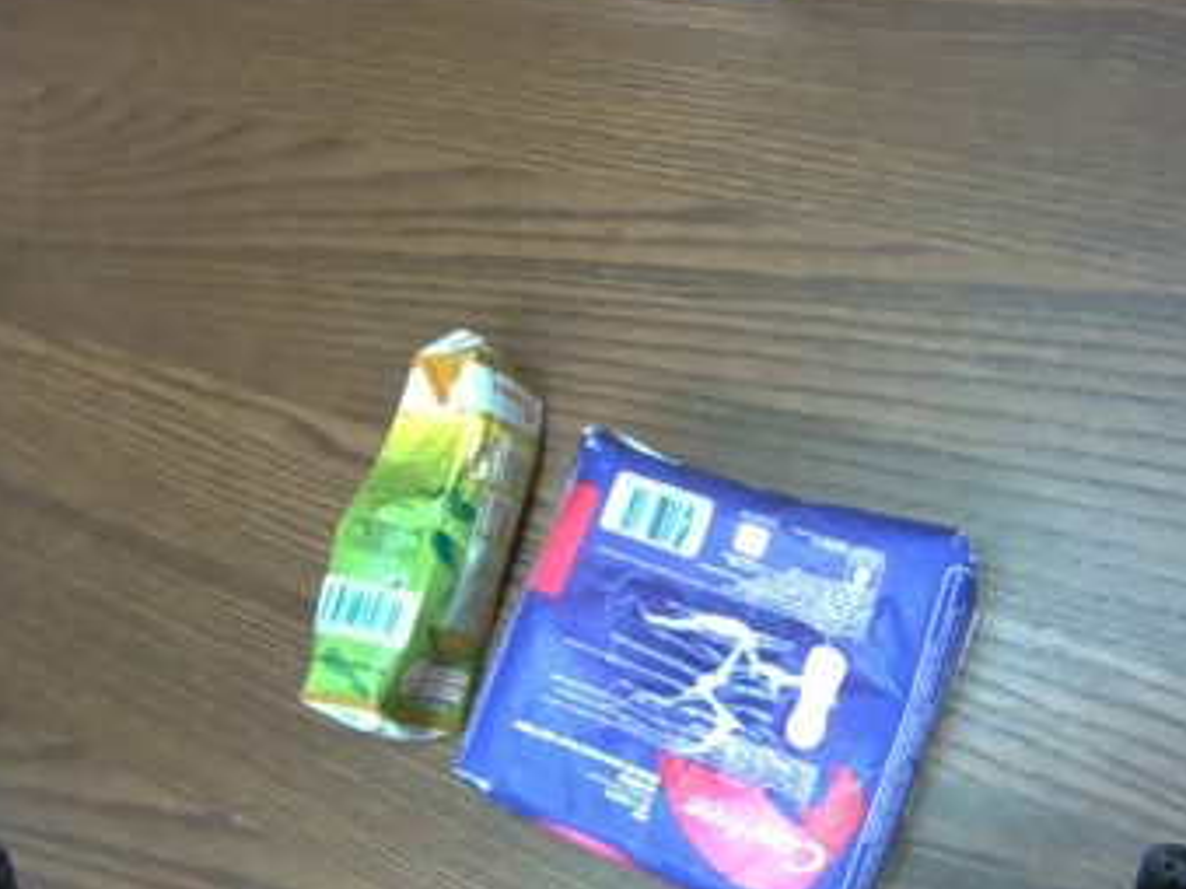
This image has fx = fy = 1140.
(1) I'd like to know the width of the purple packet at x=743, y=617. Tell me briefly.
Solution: 12.6 cm wide.
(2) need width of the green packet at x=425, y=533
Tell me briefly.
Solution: Probably around 5.7 cm.
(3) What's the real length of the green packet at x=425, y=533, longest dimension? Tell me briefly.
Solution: 14.0 cm.
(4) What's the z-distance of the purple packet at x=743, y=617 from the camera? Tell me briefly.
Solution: Roughly 33.2 cm from the viewpoint.
